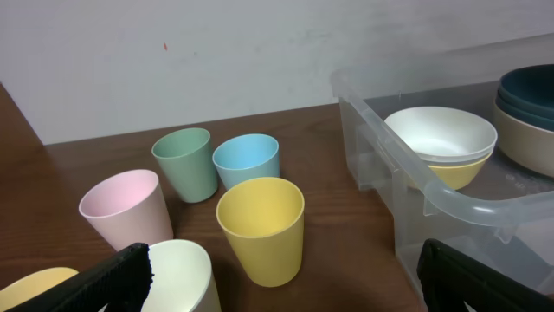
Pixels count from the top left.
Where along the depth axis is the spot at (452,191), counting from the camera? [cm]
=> 15.2 centimetres
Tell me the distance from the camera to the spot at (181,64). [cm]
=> 54.4 centimetres
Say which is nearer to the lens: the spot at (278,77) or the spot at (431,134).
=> The spot at (431,134)
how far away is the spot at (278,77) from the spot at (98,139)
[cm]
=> 41.7 centimetres
